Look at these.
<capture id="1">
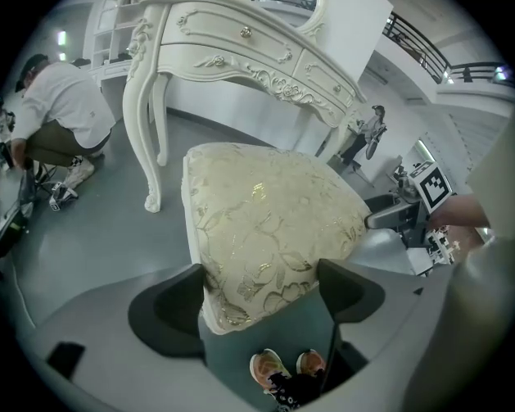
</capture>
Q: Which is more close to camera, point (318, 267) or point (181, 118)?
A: point (318, 267)
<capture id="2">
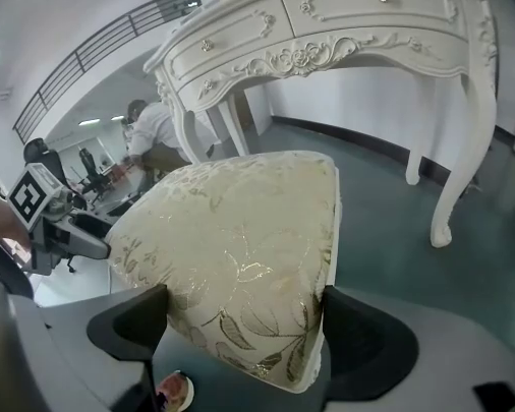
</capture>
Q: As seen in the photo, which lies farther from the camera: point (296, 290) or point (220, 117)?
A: point (220, 117)
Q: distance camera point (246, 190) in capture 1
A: 0.107 meters
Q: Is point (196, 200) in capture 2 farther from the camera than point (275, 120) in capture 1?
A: no
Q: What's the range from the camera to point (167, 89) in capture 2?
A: 0.414 meters
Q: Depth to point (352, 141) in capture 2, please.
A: 1.063 meters
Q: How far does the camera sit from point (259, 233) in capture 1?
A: 0.089 meters
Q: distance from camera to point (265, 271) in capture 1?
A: 0.075 meters
